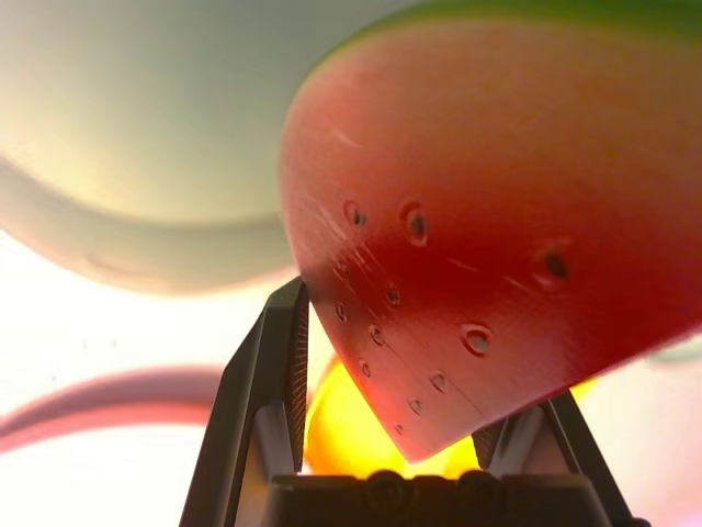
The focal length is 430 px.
I'd like to know the distance between the spot at pixel (396, 256) and the spot at pixel (593, 404). I need it in m. Tell me briefly.
Estimated: 0.324 m.
So which is further, the spot at pixel (461, 135) or the spot at pixel (71, 56)? Tell me briefly.
It's the spot at pixel (71, 56).
how much further is the spot at pixel (155, 301) than the spot at pixel (208, 126) from the cam
I need it in m. Tell me briefly.
Around 0.037 m, I think.
How far does the spot at pixel (396, 256) lie from the point of view of this shot (m)? Tell me briefly.
Depth: 0.090 m.
